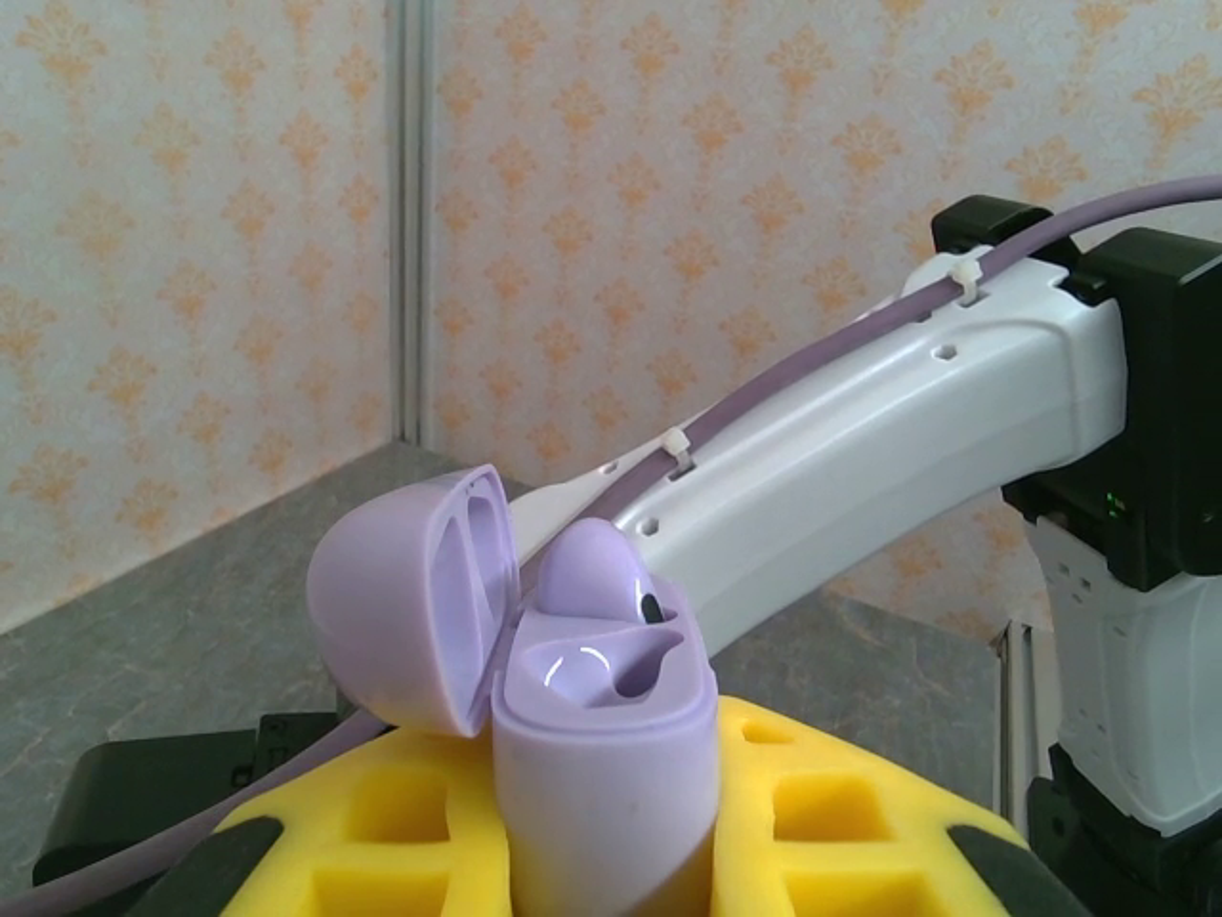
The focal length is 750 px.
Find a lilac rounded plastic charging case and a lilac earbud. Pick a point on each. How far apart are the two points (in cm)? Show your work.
Lilac rounded plastic charging case: at (430, 635), depth ≈ 6.4 cm
Lilac earbud: at (592, 572), depth ≈ 8.2 cm
Offset across the image ≈ 1.4 cm
Depth offset = 8.2 − 6.4 = 1.8 cm
Total distance = √(offset across the image² + depth offset²) = √(1.4² + 1.8²) = 2.3 cm
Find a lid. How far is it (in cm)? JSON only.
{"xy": [413, 574], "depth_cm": 6.5}
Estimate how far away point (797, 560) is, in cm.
20.6
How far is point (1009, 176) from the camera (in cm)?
61.0
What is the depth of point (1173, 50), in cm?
54.1
